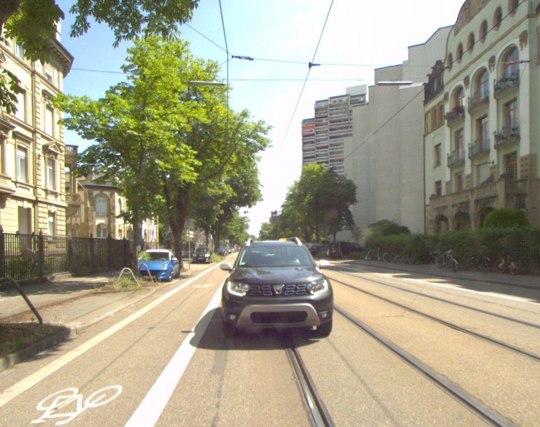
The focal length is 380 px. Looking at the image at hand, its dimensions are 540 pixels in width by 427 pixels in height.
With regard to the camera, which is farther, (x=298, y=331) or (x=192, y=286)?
(x=192, y=286)

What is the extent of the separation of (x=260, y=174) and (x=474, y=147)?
2712 cm

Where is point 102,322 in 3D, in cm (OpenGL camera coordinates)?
(-391, -255, -869)

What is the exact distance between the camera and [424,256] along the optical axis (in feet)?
86.5

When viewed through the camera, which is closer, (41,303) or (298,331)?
(298,331)

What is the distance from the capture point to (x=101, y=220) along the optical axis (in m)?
40.7

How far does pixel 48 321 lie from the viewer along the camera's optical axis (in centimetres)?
847

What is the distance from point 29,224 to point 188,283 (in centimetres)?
1474

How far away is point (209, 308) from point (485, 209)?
22586mm

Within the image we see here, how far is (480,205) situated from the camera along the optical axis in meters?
26.1

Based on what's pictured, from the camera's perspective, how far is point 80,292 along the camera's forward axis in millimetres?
13565

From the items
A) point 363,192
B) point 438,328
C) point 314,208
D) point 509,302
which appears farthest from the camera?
point 363,192

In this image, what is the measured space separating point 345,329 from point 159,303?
656cm

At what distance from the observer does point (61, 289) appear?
14067mm

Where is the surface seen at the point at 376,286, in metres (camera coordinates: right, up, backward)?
(4.07, -2.85, -14.60)

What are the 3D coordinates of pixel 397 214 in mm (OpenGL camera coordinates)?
(17139, -396, -52093)

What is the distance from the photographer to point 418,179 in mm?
44680

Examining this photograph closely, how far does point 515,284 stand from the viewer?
14.0 m

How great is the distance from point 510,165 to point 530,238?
995 centimetres

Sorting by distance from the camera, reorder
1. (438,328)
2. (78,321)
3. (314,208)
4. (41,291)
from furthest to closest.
(314,208)
(41,291)
(78,321)
(438,328)

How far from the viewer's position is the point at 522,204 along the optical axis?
23.7 metres

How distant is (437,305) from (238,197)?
133 feet

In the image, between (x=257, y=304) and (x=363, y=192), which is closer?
(x=257, y=304)
